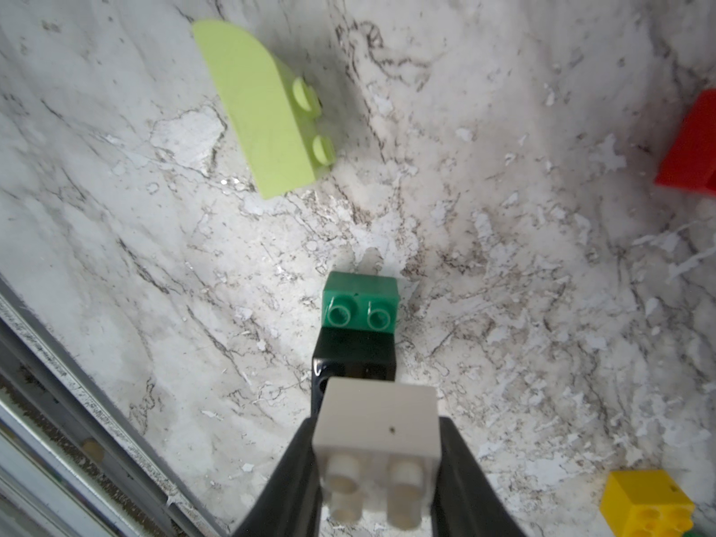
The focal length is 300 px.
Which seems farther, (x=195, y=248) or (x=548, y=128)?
(x=195, y=248)

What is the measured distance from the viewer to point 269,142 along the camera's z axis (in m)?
0.093

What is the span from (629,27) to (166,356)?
0.790 ft

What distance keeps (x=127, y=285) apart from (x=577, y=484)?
27.3 cm

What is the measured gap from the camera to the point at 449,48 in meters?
0.108

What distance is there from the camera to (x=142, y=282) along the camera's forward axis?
0.149 metres

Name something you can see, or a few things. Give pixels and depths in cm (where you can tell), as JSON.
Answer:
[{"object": "black brick", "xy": [355, 365], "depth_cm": 11.3}, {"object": "white brick", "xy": [377, 413]}, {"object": "green brick", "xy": [360, 301], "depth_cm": 12.3}, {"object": "yellow brick", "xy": [643, 507], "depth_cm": 15.6}]

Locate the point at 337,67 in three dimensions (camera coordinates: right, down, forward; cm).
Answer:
(-0.7, -7.0, 11.2)

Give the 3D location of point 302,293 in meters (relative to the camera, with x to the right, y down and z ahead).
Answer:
(-0.026, 0.011, 0.146)

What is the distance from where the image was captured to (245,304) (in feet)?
0.491

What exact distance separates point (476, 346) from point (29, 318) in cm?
25.6

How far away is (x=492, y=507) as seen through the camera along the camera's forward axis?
0.062 m

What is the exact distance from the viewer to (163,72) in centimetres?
11.7

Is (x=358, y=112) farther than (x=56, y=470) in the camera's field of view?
No

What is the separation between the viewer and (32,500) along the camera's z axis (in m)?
0.206

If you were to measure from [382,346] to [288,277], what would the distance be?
55 millimetres

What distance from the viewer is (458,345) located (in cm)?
15.0

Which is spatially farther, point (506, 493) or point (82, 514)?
point (82, 514)
